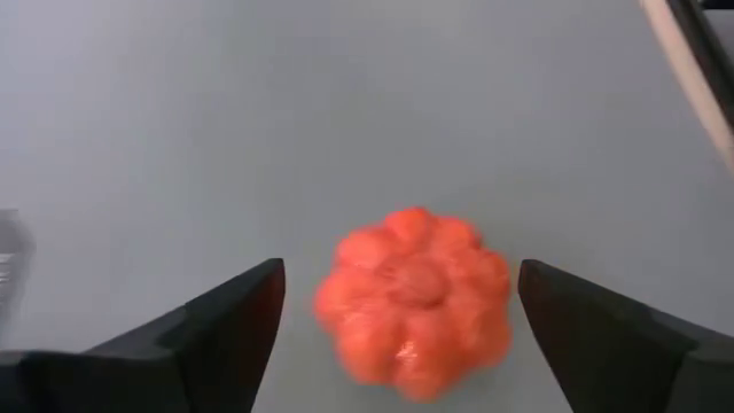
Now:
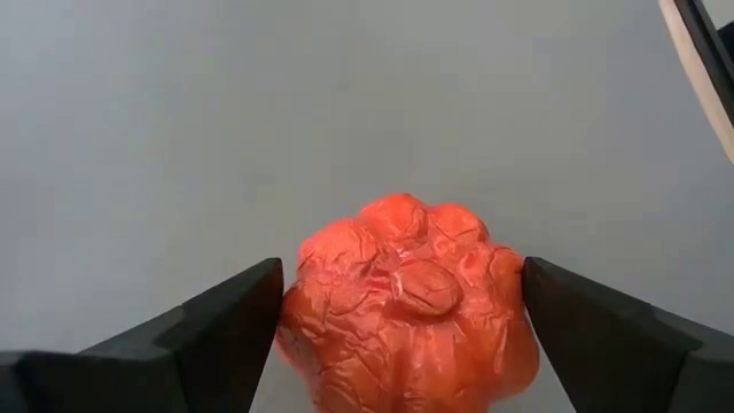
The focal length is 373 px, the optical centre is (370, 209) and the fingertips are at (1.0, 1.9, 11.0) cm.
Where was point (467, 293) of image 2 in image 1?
[454, 287]
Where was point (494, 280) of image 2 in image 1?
[478, 279]
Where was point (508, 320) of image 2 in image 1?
[486, 309]
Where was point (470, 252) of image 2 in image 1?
[461, 257]
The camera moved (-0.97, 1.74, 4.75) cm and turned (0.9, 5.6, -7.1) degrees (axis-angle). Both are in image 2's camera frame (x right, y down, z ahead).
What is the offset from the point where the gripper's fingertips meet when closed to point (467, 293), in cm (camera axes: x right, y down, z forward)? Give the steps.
In image 1: (454, 287)
Lens distortion: small
With the camera's turn undone = (454, 287) rotated by (-0.9, -5.6, 7.1) degrees = (406, 299)
Parallax in x = 406 − 467 = -61 px
Pixels from centre = 406 − 370 = 36 px
Depth = (focal length × move right − pixels from centre × move ahead) / parallax = (373 × (-0.97) − 36 × 4.75) / (-61) = (-361.81 − 171) / (-61) = -532.81 / (-61) = 8.7 cm
Right of the camera = (x − centre x) × depth / focal length = (467 − 370) × 8.7 / 373 = 2.3 cm
Down from the camera = (y − centre y) × depth / focal length = (293 − 209) × 8.7 / 373 = 2.0 cm
From the fingertips = (right, down, depth) − fingertips = (2.3, 2.0, 8.7) − (1.0, 1.9, 11.0) = (1.3, 0.1, -2.3) cm
Between the fingers? yes
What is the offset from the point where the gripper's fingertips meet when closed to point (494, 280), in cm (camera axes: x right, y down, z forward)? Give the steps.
In image 1: (478, 279)
Lens distortion: small
With the camera's turn undone = (478, 279) rotated by (-0.9, -5.6, 7.1) degrees = (430, 294)
Parallax in x = 430 − 494 = -64 px
Pixels from centre = 430 − 370 = 60 px
Depth = (focal length × move right − pixels from centre × move ahead) / parallax = (373 × (-0.97) − 60 × 4.75) / (-64) = (-361.81 − 285) / (-64) = -646.81 / (-64) = 10.1 cm
Right of the camera = (x − centre x) × depth / focal length = (494 − 370) × 10.1 / 373 = 3.4 cm
Down from the camera = (y − centre y) × depth / focal length = (280 − 209) × 10.1 / 373 = 1.9 cm
From the fingertips = (right, down, depth) − fingertips = (3.4, 1.9, 10.1) − (1.0, 1.9, 11.0) = (2.4, 0.0, -0.9) cm
Between the fingers? maybe
